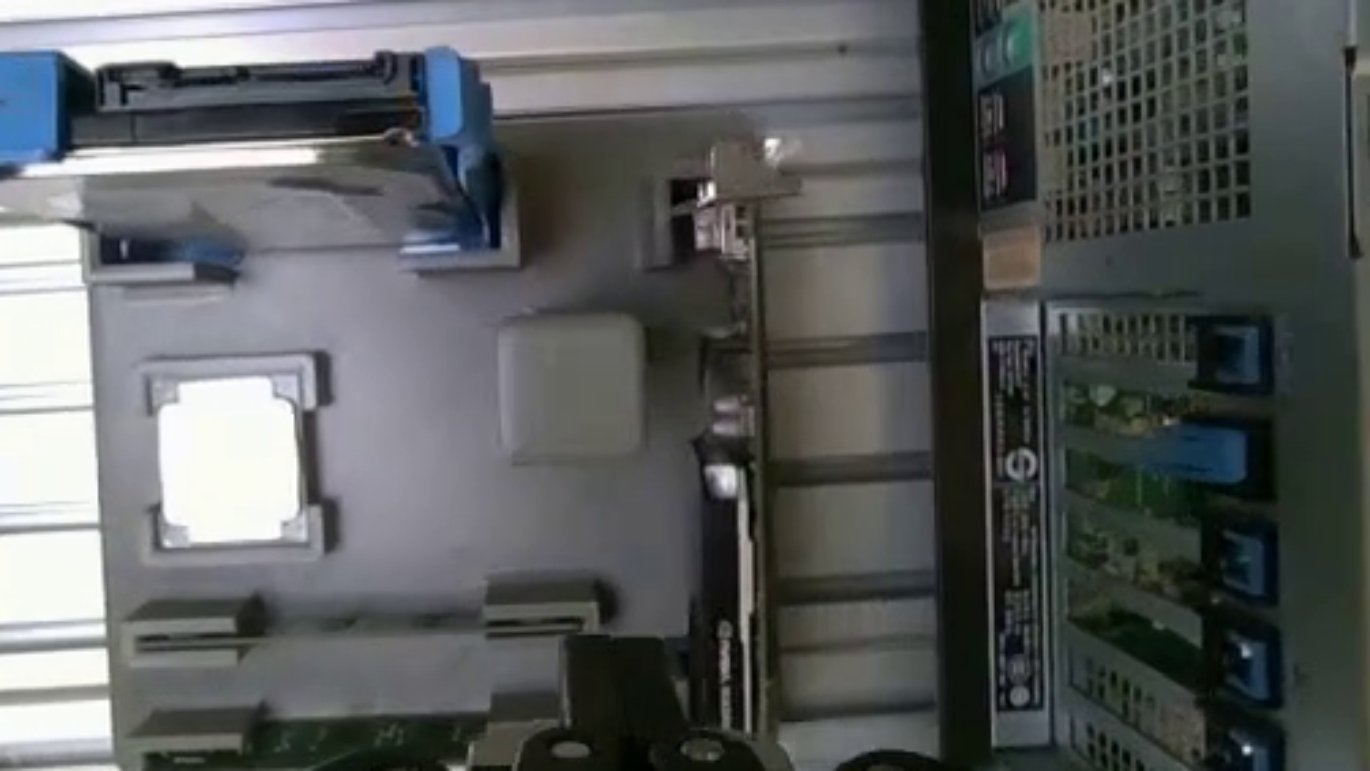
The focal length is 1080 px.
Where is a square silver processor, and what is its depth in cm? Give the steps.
Pixel: (227, 415)
Edge pixels: (231, 358), (239, 548)
Size in the image = sqrt((239 - 231)**2 + (548 - 358)**2) = 190 px
Physical size ~ 5.9 cm
Depth = focal length * physical size / size in the image = 1080 * 5.9 / 190 = 33.5 cm
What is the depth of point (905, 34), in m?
0.353
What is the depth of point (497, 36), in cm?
35.3
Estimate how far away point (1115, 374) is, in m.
0.272
